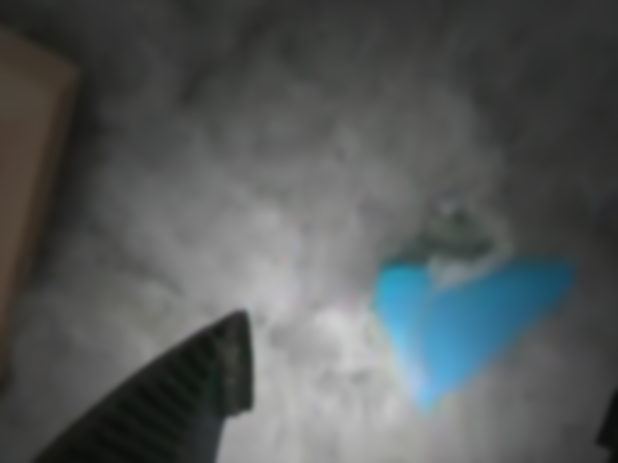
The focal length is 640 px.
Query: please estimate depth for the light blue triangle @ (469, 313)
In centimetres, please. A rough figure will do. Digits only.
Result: 12
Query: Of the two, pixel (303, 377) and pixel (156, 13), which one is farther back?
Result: pixel (303, 377)
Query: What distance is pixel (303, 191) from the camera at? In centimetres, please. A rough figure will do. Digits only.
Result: 12
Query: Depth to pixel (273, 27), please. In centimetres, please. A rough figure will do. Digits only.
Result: 10
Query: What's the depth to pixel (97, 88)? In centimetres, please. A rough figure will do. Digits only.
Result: 11
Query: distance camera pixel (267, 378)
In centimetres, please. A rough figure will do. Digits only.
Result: 15
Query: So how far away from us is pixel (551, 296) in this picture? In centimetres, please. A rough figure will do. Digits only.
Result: 12
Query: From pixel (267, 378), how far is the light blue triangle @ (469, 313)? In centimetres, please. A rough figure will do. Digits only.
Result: 5
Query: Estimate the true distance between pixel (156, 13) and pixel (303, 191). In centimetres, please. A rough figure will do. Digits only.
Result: 4
